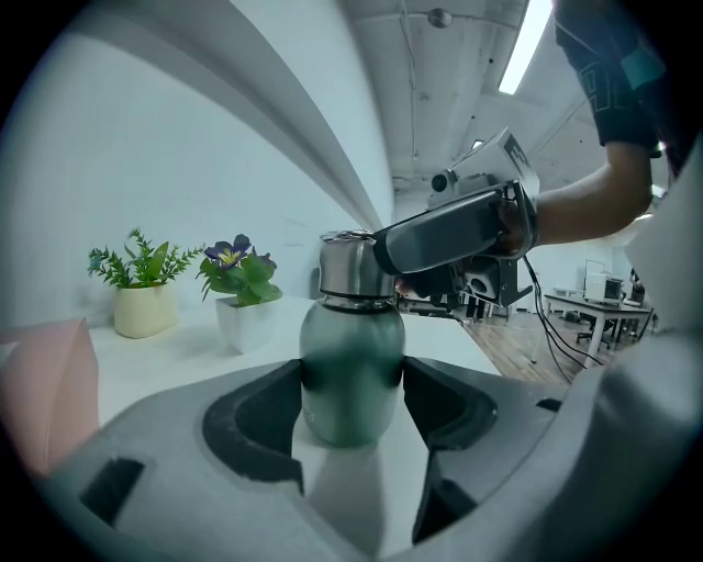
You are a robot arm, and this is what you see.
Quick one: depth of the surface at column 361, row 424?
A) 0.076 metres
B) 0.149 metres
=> A) 0.076 metres
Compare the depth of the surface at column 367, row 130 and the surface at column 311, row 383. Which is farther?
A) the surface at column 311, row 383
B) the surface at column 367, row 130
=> B) the surface at column 367, row 130
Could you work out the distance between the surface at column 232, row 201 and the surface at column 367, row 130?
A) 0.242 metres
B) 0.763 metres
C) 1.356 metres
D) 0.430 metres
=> C) 1.356 metres
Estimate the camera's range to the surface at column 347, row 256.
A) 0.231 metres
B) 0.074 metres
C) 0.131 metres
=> B) 0.074 metres
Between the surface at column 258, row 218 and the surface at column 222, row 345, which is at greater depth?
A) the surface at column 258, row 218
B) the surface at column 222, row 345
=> A) the surface at column 258, row 218
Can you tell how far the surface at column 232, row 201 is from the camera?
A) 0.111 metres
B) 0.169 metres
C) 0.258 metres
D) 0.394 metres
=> D) 0.394 metres
